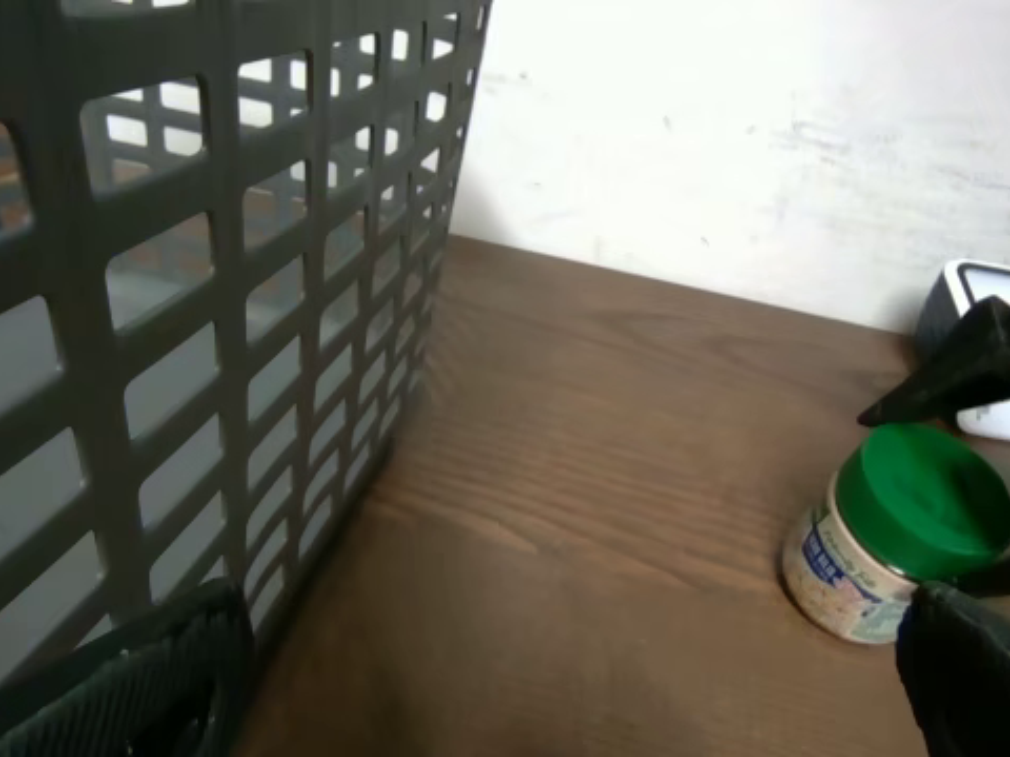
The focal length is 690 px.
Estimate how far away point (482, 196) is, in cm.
61.4
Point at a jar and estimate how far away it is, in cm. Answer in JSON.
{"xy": [914, 522], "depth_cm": 26.3}
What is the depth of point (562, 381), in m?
0.45
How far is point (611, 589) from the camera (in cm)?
31.4
